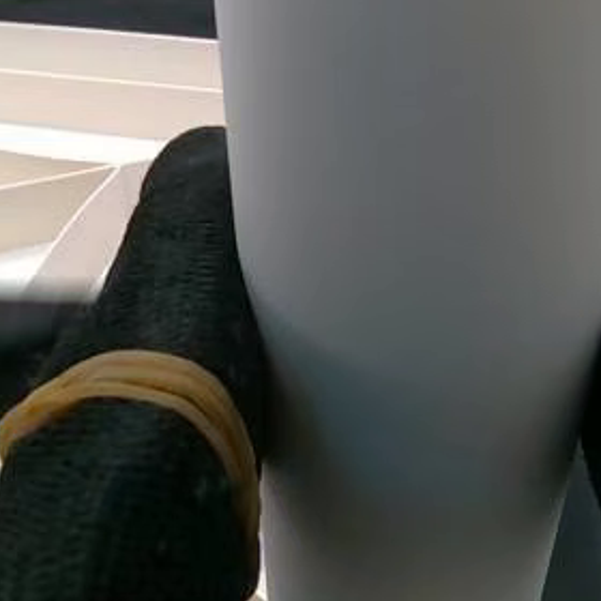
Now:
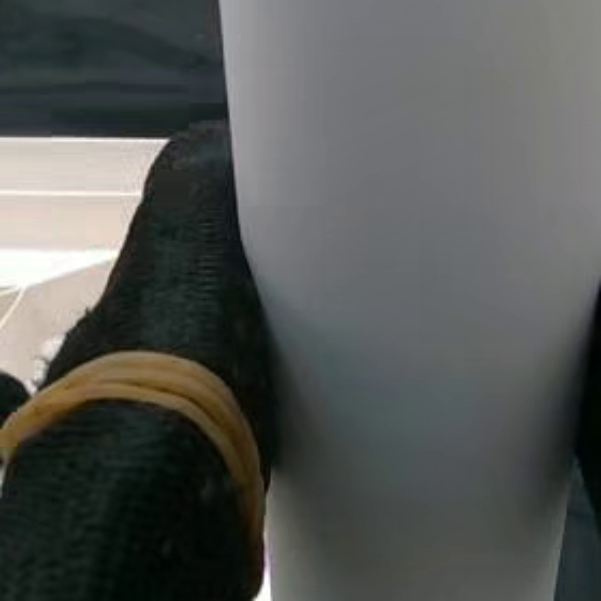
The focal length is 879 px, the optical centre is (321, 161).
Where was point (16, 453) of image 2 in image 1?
on the gripper
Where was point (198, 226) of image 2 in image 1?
on the gripper
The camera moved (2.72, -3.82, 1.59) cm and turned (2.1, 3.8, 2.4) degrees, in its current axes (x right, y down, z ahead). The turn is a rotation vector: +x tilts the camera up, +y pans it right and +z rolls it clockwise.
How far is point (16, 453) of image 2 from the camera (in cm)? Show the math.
Match in image 1: it moves with the camera, so can't triangulate
Estimated depth ~ 5.8 cm
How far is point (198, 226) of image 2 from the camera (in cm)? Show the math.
Match in image 1: it moves with the camera, so can't triangulate
Estimated depth ~ 7.2 cm
